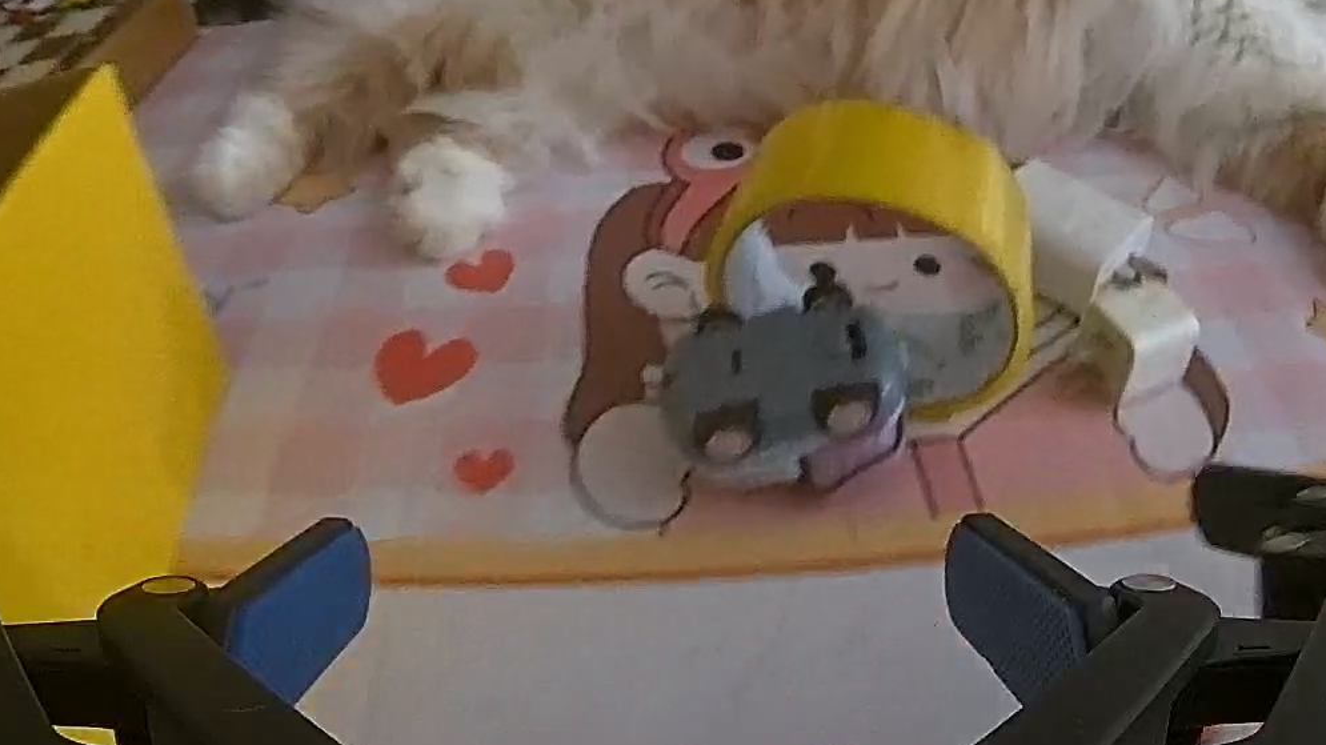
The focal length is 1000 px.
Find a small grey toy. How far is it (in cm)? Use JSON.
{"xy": [793, 393], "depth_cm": 23.7}
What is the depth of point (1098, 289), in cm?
29.8
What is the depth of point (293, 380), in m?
0.309
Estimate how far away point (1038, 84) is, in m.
0.356
